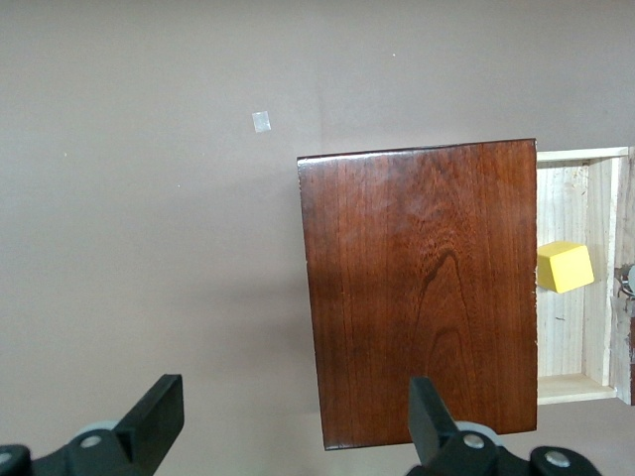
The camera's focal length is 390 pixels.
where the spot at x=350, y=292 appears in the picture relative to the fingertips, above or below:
above
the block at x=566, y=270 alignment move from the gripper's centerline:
31.3 centimeters to the right; 0.1 centimeters up
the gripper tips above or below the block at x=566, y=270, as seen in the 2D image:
below
